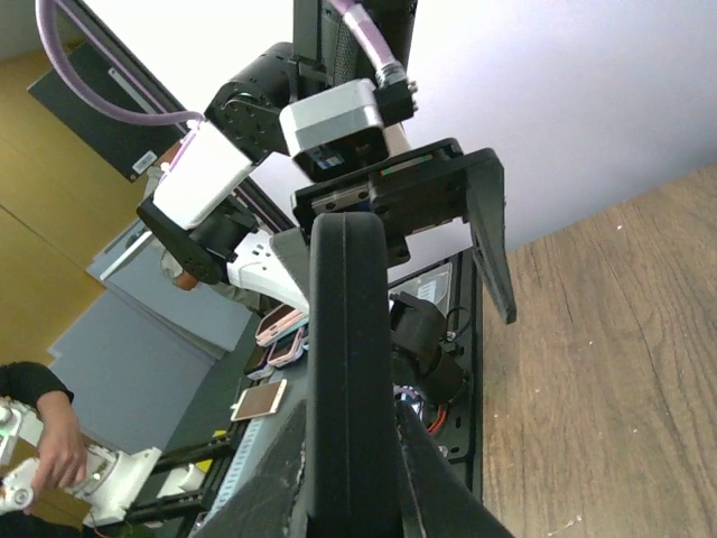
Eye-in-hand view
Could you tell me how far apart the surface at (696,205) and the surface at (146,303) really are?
Roughly 332.3 cm.
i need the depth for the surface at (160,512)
I'd say 79.2 cm.
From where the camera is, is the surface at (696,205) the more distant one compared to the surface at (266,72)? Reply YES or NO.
YES
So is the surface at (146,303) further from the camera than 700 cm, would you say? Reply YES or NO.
NO
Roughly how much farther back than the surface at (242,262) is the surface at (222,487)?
24.8 cm more distance.
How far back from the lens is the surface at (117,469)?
Approximately 89.8 cm.
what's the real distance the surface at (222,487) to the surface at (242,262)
47.1 cm or so.
